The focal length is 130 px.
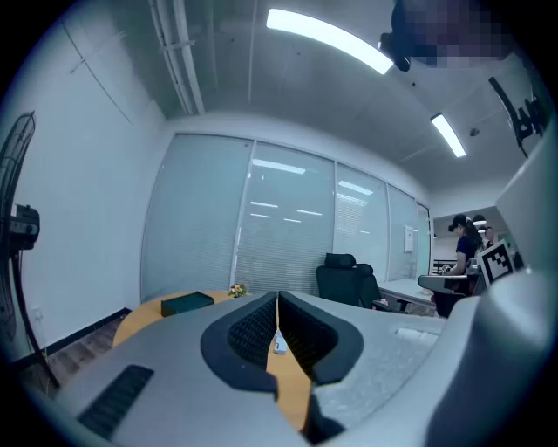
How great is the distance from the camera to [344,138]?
1806mm

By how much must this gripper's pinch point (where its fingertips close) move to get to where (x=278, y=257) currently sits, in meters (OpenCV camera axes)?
(-0.011, 0.309, 1.252)

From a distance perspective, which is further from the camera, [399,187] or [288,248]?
[399,187]

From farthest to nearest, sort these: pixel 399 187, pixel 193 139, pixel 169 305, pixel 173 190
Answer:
pixel 399 187, pixel 193 139, pixel 173 190, pixel 169 305

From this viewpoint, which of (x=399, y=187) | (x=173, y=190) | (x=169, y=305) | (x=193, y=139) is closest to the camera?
(x=169, y=305)

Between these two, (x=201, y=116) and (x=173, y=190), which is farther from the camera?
(x=201, y=116)

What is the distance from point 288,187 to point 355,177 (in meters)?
1.086

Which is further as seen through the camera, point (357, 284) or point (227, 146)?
point (227, 146)

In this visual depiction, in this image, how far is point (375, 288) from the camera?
1.328 metres

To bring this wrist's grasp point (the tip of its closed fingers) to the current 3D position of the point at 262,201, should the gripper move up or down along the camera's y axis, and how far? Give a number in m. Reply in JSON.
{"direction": "up", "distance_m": 0.298}

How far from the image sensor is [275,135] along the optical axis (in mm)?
1552

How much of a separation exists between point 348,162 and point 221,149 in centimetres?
176.7

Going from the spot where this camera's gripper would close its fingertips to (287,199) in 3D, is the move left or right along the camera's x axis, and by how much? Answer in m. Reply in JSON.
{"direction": "right", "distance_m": 0.087}

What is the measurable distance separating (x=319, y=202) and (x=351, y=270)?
861mm

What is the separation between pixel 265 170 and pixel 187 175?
35.49 inches

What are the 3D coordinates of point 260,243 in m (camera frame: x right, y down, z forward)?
(-0.192, 0.202, 1.345)

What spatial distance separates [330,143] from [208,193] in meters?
1.801

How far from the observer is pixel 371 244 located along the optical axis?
1.643 m

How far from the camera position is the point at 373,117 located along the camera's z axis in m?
1.681

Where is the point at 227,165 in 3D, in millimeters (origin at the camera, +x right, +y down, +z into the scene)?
(-593, -669, 1383)

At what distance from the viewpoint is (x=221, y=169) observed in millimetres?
1362

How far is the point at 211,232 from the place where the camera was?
1.259 meters

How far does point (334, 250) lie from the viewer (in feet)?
4.933

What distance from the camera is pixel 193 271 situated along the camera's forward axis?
1.166 metres

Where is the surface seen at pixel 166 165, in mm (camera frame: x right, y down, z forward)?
(-1363, -706, 1227)

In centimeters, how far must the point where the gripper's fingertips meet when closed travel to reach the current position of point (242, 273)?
129.9

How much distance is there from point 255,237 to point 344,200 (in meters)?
1.248
